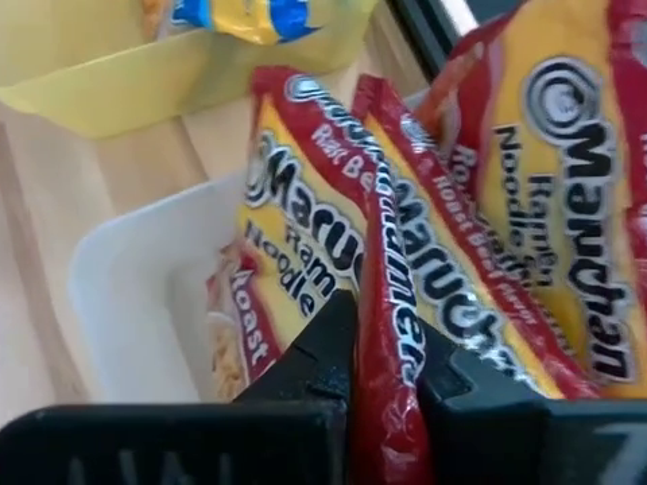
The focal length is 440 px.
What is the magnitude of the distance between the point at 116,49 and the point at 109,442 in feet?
0.893

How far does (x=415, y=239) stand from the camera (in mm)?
140

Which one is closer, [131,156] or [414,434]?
[414,434]

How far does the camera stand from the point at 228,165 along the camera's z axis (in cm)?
24.0

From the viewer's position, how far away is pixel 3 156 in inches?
9.72

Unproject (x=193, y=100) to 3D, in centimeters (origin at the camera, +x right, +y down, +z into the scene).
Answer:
(-6.9, -7.6, 23.4)

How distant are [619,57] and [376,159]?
64mm

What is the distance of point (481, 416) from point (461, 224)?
0.345 ft

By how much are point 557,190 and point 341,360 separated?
9.0 centimetres

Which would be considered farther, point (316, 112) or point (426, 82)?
point (426, 82)

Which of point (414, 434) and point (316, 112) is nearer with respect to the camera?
point (414, 434)

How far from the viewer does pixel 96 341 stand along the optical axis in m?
0.224

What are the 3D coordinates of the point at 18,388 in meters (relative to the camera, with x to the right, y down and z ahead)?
(-0.153, 0.073, 0.220)

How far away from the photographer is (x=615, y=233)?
0.116 m

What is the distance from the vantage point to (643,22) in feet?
0.331

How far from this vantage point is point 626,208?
0.373 feet

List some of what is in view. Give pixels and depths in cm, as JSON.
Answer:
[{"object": "red roast-beef packet", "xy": [391, 364], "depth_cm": 6.7}]

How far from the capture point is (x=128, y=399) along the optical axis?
21.7 centimetres
